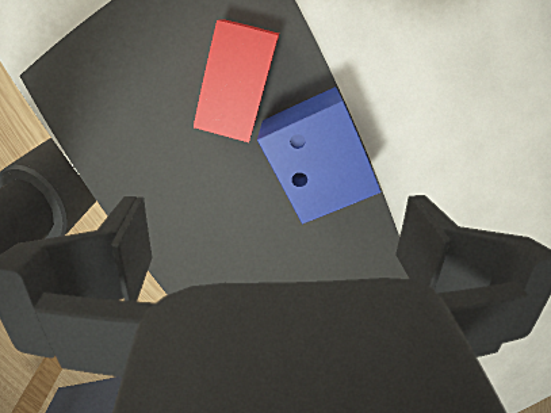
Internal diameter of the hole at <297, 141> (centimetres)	1.0
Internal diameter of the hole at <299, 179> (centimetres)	1.1
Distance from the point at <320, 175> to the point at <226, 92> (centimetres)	8.2
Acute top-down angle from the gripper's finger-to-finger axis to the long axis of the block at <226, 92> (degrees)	76
